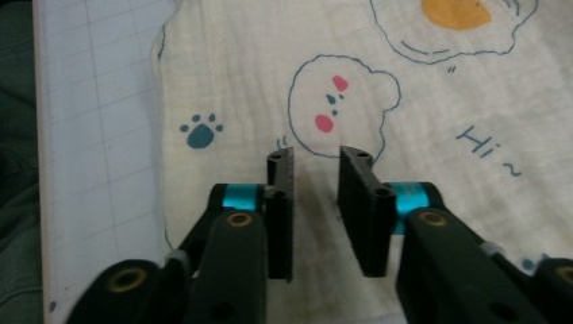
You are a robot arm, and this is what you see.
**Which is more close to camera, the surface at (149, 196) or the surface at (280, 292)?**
surface at (280, 292)

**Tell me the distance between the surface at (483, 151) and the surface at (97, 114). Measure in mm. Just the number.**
166

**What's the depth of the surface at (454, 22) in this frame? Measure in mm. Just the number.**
142

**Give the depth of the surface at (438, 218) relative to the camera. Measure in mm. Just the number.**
65

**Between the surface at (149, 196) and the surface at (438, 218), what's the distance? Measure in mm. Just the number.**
102

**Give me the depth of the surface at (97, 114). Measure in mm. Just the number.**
134

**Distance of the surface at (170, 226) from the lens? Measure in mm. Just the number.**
106

